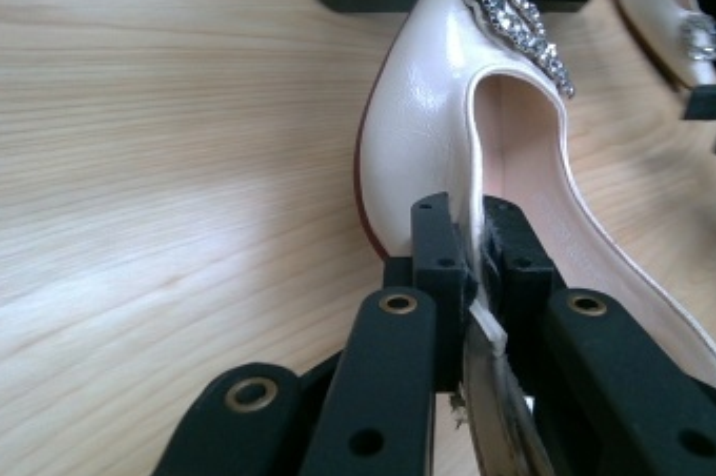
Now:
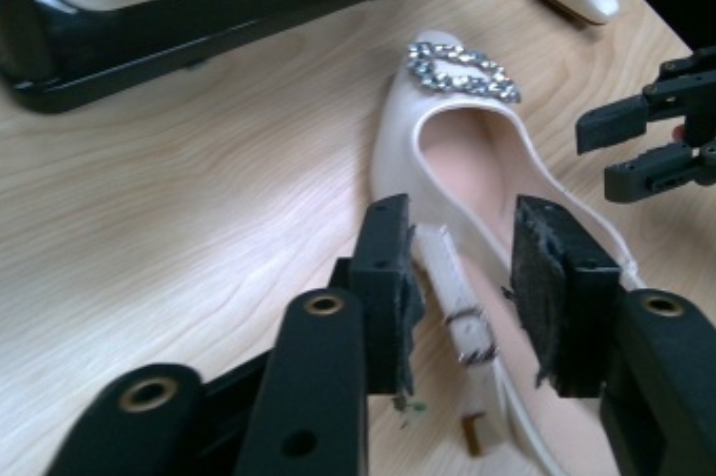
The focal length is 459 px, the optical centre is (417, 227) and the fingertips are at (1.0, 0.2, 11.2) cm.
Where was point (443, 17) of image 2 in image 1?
[579, 44]
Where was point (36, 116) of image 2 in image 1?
[325, 8]
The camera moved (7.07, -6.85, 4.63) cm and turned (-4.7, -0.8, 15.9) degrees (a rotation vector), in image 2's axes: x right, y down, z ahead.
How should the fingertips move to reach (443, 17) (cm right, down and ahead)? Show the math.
In image 1: (579, 44)
Lens distortion: small
With the camera's turn undone = (579, 44) rotated by (4.7, 0.8, -15.9) degrees = (529, -42)
Parallax in x = 529 - 443 = 86 px
Pixels from centre = 529 - 417 = 112 px
Depth = (focal length * move right - pixels from centre * move ahead) / parallax = (459 * 7.07 - 112 * 4.63) / 86 = (3245.13 - 518.56) / 86 = 2726.57 / 86 = 31.7 cm
Right of the camera = (x - centre x) * depth / focal length = (443 - 417) * 31.7 / 459 = 1.8 cm
Down from the camera = (y - centre y) * depth / focal length = (17 - 227) * 31.7 / 459 = -14.5 cm
Offset = (right, down, depth) - fingertips = (1.8, -14.5, 31.7) - (1.0, 0.2, 11.2) = (0.8, -14.7, 20.5) cm
If I closed now, would that point be between the fingertips? no
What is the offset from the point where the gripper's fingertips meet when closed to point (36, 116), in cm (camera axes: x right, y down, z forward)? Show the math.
In image 1: (325, 8)
Lens distortion: small
With the camera's turn undone = (325, 8) rotated by (4.7, 0.8, -15.9) degrees = (264, -4)
Parallax in x = 264 - 36 = 228 px
Pixels from centre = 264 - 417 = -153 px
Depth = (focal length * move right - pixels from centre * move ahead) / parallax = (459 * 7.07 - (-153) * 4.63) / 228 = (3245.13 - (-708.39)) / 228 = 3953.52 / 228 = 17.3 cm
Right of the camera: about -14.5 cm
Down from the camera: about -4.3 cm
Offset = (right, down, depth) - fingertips = (-14.5, -4.3, 17.3) - (1.0, 0.2, 11.2) = (-15.5, -4.5, 6.1) cm
If I closed now, would that point be between the fingertips? no
